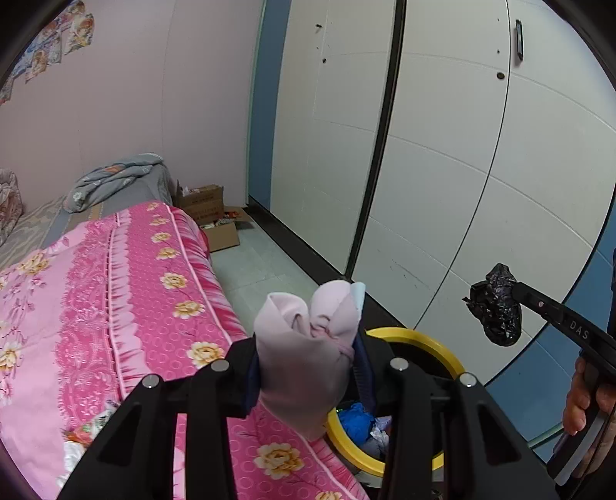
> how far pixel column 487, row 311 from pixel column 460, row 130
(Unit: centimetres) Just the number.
56.3
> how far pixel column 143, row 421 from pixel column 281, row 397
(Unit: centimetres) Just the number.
5.9
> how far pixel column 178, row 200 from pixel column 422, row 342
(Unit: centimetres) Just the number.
139.7
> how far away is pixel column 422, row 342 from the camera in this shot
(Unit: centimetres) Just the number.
39.2
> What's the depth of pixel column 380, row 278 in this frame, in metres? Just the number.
0.904
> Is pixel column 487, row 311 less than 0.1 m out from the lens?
no
